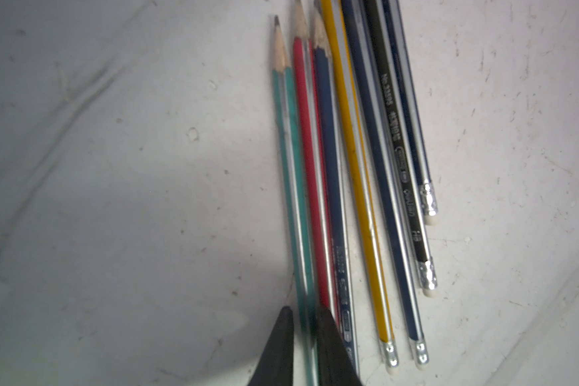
Are the gripper fingertips closer than 0.03 m to the teal pencil at pixel <288, 134>?
1: Yes 2: No
Answer: 2: No
